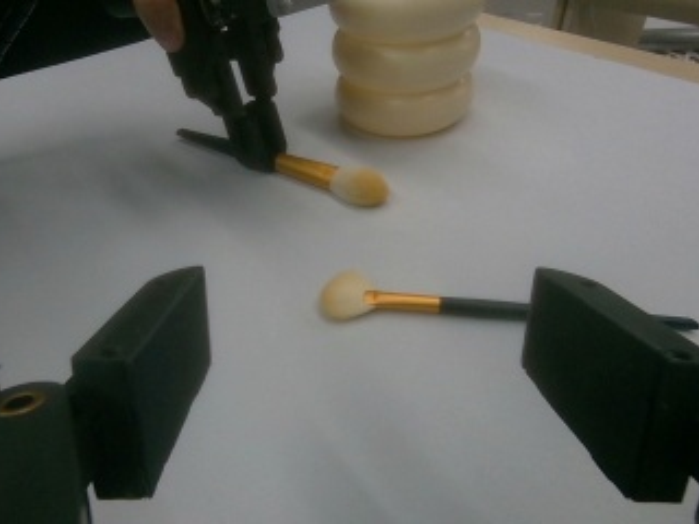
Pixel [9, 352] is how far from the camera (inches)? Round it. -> I'd say 9 inches.
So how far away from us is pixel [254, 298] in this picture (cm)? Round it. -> 24 centimeters or so.
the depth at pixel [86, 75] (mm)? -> Close to 467 millimeters.
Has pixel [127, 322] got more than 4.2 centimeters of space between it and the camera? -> Yes.
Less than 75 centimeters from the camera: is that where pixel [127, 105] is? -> Yes.
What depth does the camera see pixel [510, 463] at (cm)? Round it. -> About 18 centimeters from the camera.
